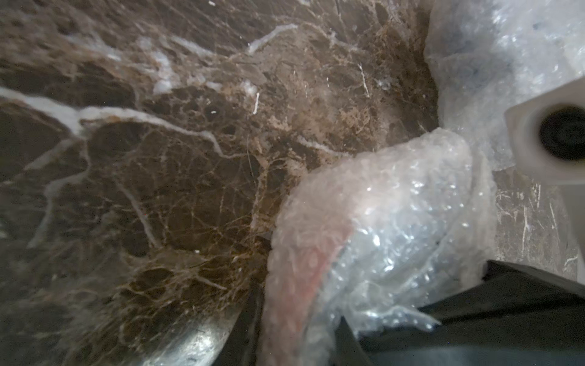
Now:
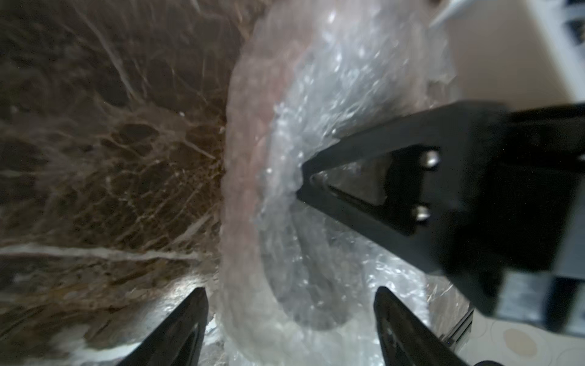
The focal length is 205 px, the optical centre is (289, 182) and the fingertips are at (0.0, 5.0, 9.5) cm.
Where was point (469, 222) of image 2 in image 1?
out of view
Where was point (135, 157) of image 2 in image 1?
[149, 301]
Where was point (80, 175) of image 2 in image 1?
[98, 328]
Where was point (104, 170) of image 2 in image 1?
[119, 318]
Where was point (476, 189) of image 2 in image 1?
out of view
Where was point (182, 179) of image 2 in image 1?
[191, 316]
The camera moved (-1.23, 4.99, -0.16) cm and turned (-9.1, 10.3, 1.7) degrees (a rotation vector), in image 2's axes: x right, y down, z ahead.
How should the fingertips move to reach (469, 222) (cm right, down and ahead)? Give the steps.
Same point in image 1: out of view, so can't triangulate
Depth by eye ≈ 7.8 cm
Right of the camera = (x - centre x) × depth / focal length = (469 - 289) × 7.8 / 205 = 6.8 cm
Down from the camera = (y - centre y) × depth / focal length = (222 - 182) × 7.8 / 205 = 1.5 cm
Offset = (right, down, depth) - fingertips = (6.8, 1.5, 7.8) - (0.0, 5.0, 9.5) = (6.8, -3.5, -1.7) cm
Between the fingers? no
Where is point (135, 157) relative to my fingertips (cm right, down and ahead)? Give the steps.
Same point in image 1: (149, 301)
Lens distortion: small
Corrected for the turn = (149, 301) rotated by (9.1, -10.3, -1.7) degrees = (106, 279)
Parallax in y = 279 - 157 = 122 px
Pixels from centre = 279 - 182 = 97 px
Depth = (focal length × move down - pixels from centre × move ahead) / parallax = (205 × 4.99 - 97 × (-0.16)) / 122 = (1022.95 - (-15.52)) / 122 = 1038.47 / 122 = 8.5 cm
Right of the camera = (x - centre x) × depth / focal length = (135 - 289) × 8.5 / 205 = -6.4 cm
Down from the camera = (y - centre y) × depth / focal length = (157 - 182) × 8.5 / 205 = -1.0 cm
Offset = (right, down, depth) - fingertips = (-6.4, -1.0, 8.5) - (0.0, 5.0, 9.5) = (-6.4, -6.0, -1.0) cm
Between the fingers? no
